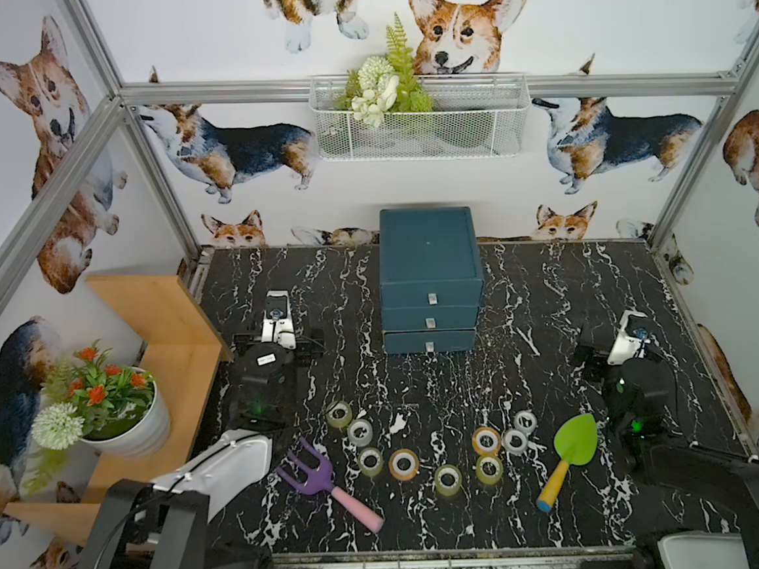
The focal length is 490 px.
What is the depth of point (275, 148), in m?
1.059
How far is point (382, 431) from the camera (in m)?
0.929
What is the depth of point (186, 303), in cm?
83.4
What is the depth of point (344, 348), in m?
1.053
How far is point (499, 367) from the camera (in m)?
1.019
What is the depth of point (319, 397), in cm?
97.5
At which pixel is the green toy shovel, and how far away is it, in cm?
(575, 442), 91.4 cm
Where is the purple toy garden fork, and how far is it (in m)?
(318, 479), 0.867 m
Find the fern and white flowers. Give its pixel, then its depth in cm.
(378, 86), 80.6 cm
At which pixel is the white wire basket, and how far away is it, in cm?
(471, 117), 86.2 cm
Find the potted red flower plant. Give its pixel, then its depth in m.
(122, 412), 0.767 m
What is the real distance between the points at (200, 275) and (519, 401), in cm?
81.6
